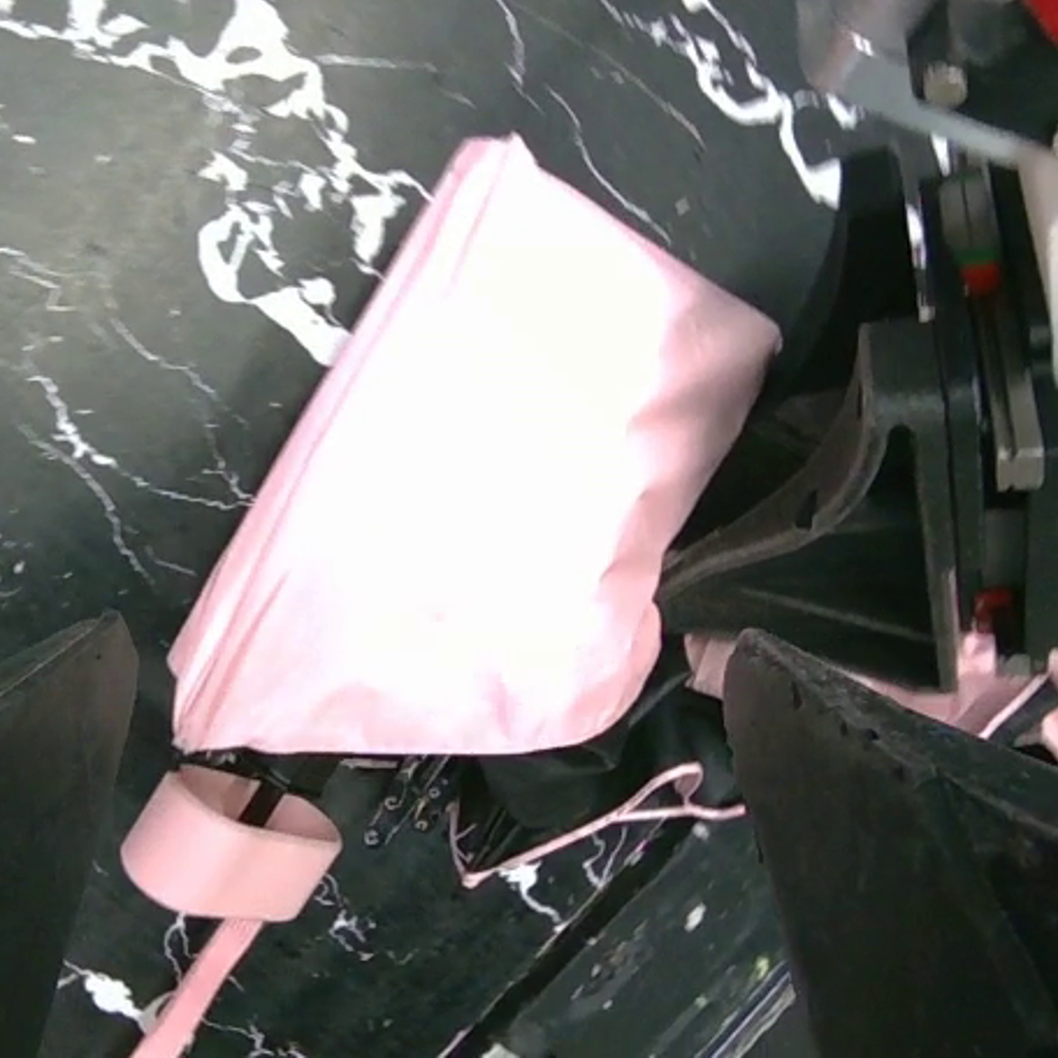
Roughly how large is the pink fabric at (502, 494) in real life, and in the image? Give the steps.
Physical span ≈ 12.2 cm
Endpoints: (357, 752), (646, 241)
Apparent span = sqrt((646 - 357)^2 + (752 - 241)^2) = 587 px
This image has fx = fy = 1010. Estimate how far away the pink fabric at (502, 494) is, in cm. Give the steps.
Distance = focal length * physical span / apparent span = 1010 * 12.2 / 587 = 21.0 cm
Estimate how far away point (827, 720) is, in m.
0.108
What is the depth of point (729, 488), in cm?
24.4
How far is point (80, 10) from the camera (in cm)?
23.4
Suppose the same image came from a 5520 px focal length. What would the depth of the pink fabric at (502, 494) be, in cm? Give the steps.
Distance = focal length * physical span / apparent span = 5520 * 12.2 / 587 = 114.7 cm
